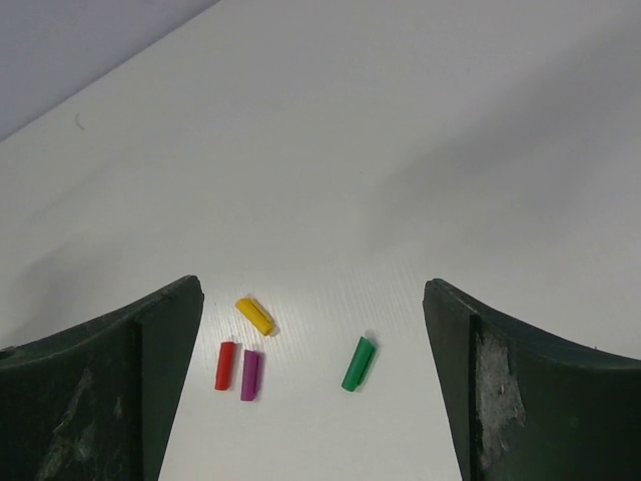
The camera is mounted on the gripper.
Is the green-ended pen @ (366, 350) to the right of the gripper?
Yes

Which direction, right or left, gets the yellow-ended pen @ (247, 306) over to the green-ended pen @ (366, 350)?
Right

